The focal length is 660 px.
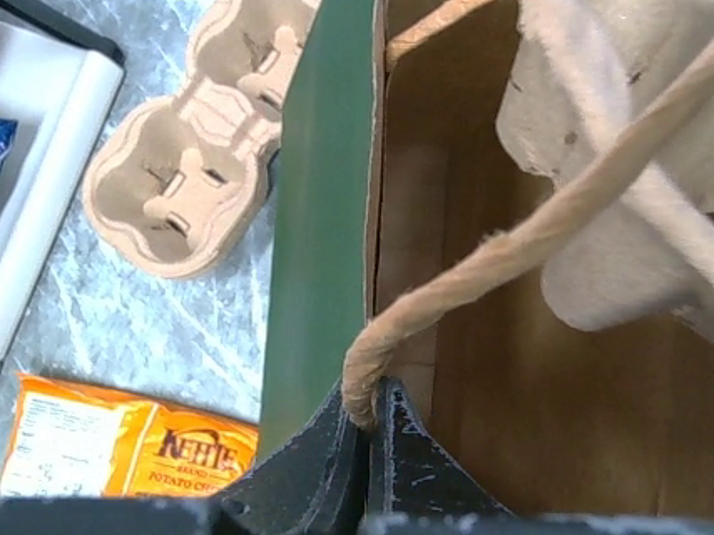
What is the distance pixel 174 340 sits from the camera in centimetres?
46.7

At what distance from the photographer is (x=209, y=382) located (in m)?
0.457

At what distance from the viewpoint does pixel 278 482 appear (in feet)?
0.277

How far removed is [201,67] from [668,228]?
398 mm

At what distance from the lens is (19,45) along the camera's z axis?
0.499 m

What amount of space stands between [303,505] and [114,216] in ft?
1.291

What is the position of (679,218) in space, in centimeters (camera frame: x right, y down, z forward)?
(4.5, -0.7, 8.9)

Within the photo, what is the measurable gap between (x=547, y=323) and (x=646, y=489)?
0.071 metres

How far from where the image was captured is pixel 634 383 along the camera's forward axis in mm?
215

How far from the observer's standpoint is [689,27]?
12.8cm

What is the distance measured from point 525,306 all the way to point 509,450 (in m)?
0.059

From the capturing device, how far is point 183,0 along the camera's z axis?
0.516 m

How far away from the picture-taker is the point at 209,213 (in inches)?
18.04

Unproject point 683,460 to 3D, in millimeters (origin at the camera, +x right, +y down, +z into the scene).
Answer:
(102, 60, 193)

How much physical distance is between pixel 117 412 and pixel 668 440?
1.180ft

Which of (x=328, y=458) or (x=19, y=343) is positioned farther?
(x=19, y=343)

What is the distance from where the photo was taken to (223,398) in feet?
1.489

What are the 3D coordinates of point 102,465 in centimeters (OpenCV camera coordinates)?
(-16.8, 13.1, 43.5)

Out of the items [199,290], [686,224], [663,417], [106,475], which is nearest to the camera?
[686,224]

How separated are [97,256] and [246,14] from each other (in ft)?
0.657

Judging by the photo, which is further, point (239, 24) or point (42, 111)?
point (42, 111)

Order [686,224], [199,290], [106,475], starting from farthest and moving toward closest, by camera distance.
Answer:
1. [199,290]
2. [106,475]
3. [686,224]

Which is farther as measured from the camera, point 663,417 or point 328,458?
point 663,417
